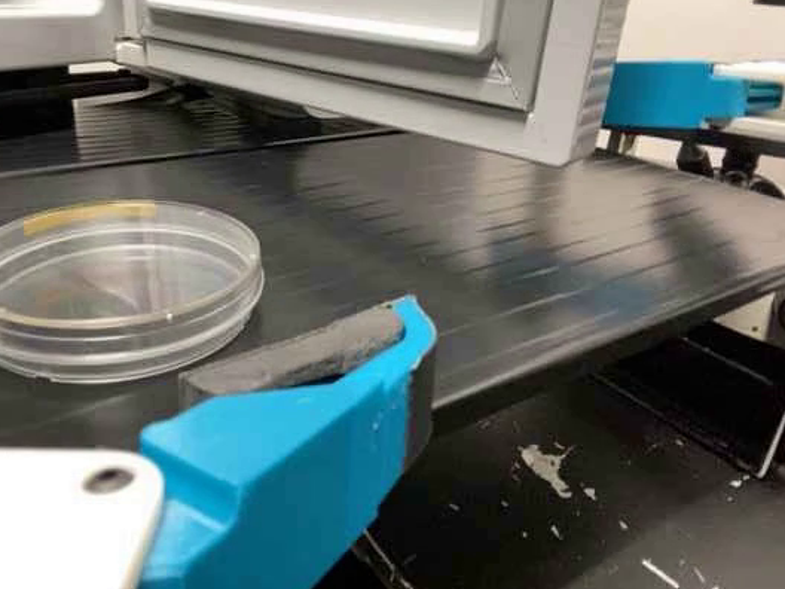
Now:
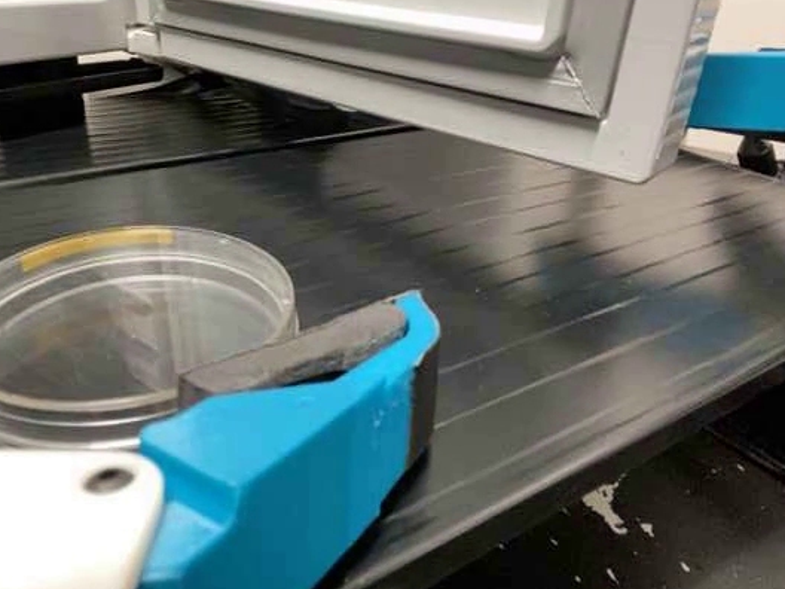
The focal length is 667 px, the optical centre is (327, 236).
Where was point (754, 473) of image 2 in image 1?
[692, 448]
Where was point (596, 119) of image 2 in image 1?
[524, 112]
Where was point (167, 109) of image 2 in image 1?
[152, 116]
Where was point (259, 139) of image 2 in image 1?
[237, 141]
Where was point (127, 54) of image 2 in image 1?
[115, 65]
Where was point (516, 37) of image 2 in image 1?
[456, 43]
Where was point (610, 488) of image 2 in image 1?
[558, 459]
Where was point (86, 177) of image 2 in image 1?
[76, 170]
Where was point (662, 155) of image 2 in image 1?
[579, 143]
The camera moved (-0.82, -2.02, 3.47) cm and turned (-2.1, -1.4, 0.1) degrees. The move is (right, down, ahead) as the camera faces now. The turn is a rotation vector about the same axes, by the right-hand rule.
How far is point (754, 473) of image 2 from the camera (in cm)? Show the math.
Same point in image 1: (692, 448)
Lens distortion: small
With the camera's turn undone = (692, 448) rotated by (2.1, 1.4, -0.1) degrees = (710, 423)
Parallax in y = 423 - 473 = -50 px
Pixels from centre = 423 - 236 = 187 px
Depth = (focal length * move down - pixels from centre * move ahead) / parallax = (667 * (-2.02) - 187 * 3.47) / (-50) = (-1347.34 - 648.89) / (-50) = -1996.23 / (-50) = 39.9 cm
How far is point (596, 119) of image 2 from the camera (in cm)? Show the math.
Same point in image 1: (524, 112)
Lens distortion: small
With the camera's turn undone = (524, 112) rotated by (2.1, 1.4, -0.1) degrees = (543, 85)
Parallax in x = 543 - 596 = -53 px
Pixels from centre = 543 - 327 = 216 px
Depth = (focal length * move right - pixels from centre * move ahead) / parallax = (667 * (-0.82) - 216 * 3.47) / (-53) = (-546.94 - 749.52) / (-53) = -1296.46 / (-53) = 24.5 cm
